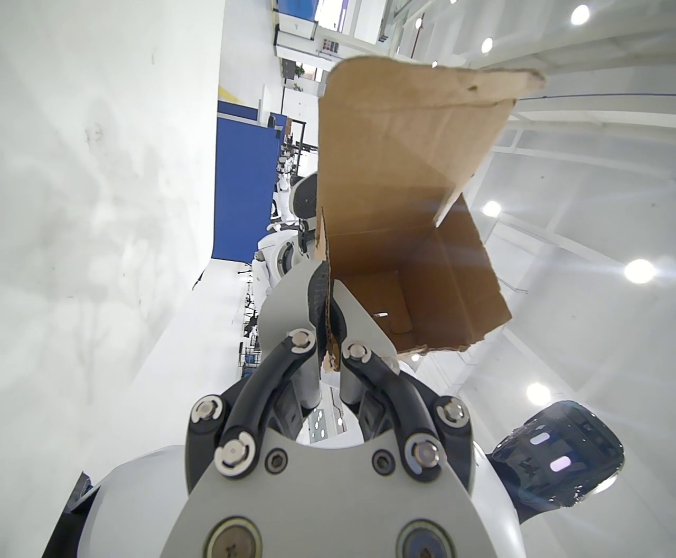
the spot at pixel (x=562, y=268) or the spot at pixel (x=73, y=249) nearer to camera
spot at pixel (x=73, y=249)
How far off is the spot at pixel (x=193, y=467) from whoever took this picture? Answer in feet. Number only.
0.2
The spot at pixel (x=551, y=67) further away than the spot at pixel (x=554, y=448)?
Yep.
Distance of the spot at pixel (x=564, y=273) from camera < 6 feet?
Nope.
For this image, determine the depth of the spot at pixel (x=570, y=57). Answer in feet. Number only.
12.1
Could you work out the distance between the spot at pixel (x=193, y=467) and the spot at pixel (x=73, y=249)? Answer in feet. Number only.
0.7
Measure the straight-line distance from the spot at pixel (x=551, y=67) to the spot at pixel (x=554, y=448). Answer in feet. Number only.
21.9
